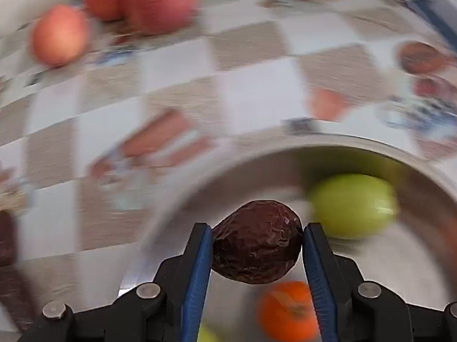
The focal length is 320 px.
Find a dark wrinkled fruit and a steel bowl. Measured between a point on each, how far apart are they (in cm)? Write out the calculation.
Dark wrinkled fruit: pixel (256, 244), depth: about 11.4 cm
Steel bowl: pixel (436, 255), depth: about 17.1 cm
Offset in the image plane: about 12.1 cm
Depth offset = 17.1 - 11.4 = 5.7 cm
Distance = sqrt(offset in the image plane^2 + depth offset^2) = sqrt(12.1^2 + 5.7^2) = 13.4 cm
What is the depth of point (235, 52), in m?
0.27
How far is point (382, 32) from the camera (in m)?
0.26
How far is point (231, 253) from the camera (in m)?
0.12
